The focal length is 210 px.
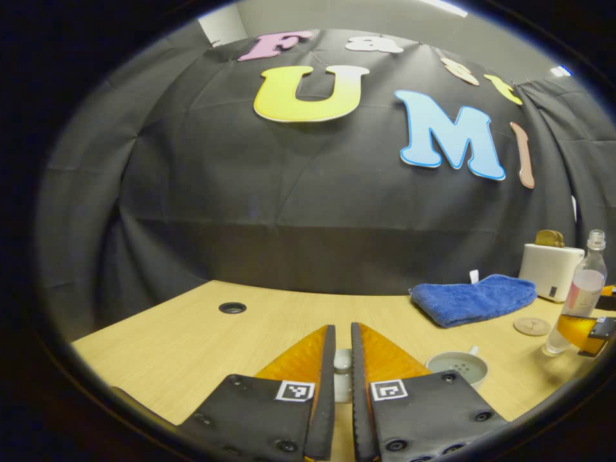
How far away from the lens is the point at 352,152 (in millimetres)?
487

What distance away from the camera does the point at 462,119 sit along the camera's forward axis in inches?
16.95

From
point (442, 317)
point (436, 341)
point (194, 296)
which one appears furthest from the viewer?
point (194, 296)

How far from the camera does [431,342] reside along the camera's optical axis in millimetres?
244

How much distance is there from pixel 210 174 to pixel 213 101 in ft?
1.079

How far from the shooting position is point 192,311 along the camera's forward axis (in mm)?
346

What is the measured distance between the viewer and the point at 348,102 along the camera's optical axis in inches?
18.47

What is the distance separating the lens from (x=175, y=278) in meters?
0.551

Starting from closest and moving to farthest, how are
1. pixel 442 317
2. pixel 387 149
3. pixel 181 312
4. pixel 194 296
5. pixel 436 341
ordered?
1. pixel 436 341
2. pixel 442 317
3. pixel 181 312
4. pixel 194 296
5. pixel 387 149

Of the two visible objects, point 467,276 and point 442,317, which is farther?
point 467,276

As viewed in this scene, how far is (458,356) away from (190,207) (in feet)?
2.195

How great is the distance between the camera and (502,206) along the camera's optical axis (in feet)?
1.393

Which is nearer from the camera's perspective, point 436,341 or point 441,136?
point 436,341

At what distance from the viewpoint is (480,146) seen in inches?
16.68

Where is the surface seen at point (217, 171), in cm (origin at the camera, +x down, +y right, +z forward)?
(-18.9, -26.0, 51.6)

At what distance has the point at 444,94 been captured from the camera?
1.446 ft

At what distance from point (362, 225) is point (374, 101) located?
17.00 inches

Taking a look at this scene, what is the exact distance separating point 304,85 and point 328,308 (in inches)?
28.65

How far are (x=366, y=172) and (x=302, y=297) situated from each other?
389mm

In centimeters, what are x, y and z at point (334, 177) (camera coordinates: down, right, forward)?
(-15.2, 6.4, 49.3)

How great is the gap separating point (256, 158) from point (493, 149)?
0.752 metres

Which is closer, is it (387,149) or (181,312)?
(181,312)

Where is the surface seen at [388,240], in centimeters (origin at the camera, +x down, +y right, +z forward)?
(2.6, 19.9, 48.0)
